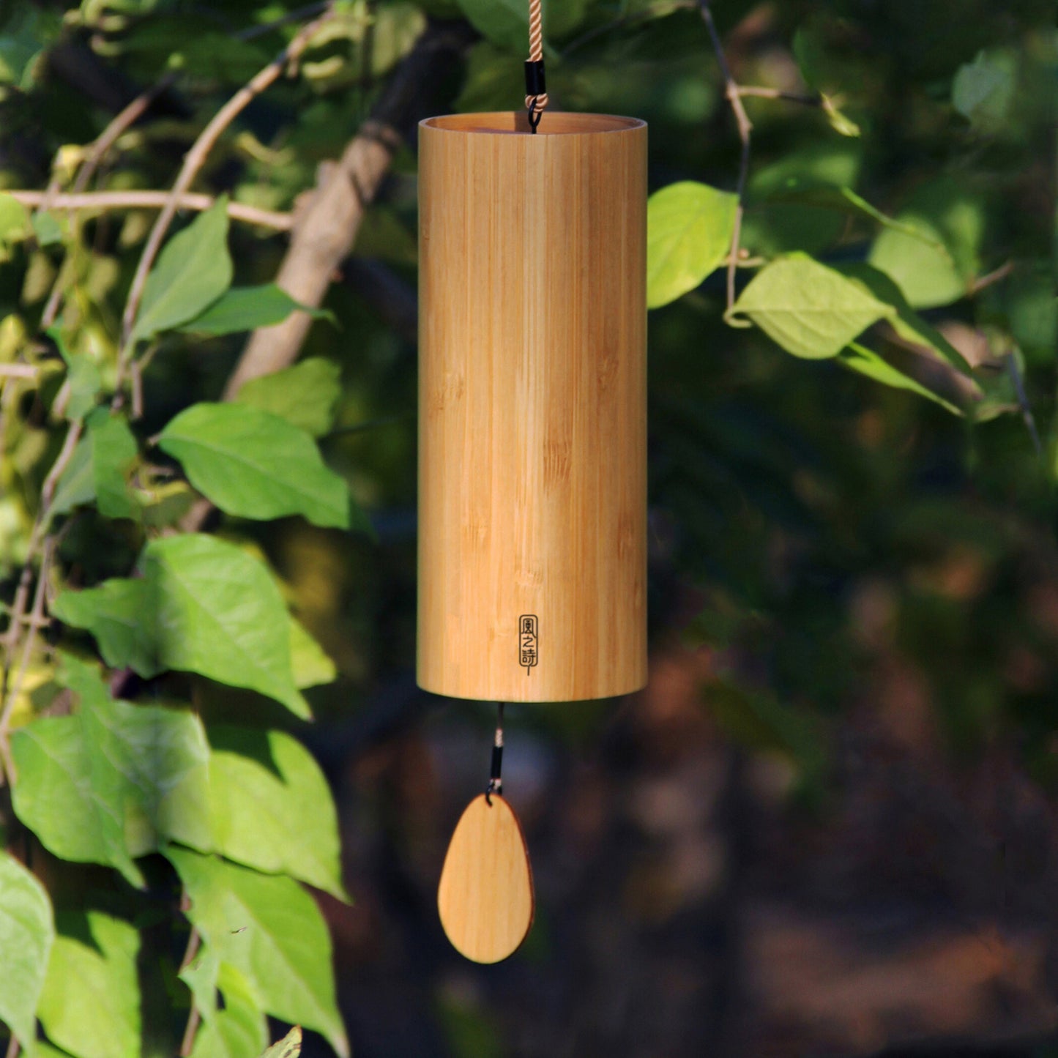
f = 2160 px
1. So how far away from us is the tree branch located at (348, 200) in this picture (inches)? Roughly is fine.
Roughly 28 in.
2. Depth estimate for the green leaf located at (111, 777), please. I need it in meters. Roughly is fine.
Roughly 0.60 m.
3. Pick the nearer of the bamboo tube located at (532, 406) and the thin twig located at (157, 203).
The bamboo tube.
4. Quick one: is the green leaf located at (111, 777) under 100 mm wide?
Yes.
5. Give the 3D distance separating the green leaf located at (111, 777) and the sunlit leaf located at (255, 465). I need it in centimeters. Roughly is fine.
Roughly 10 cm.
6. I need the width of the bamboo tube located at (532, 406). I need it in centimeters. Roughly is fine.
Roughly 6 cm.
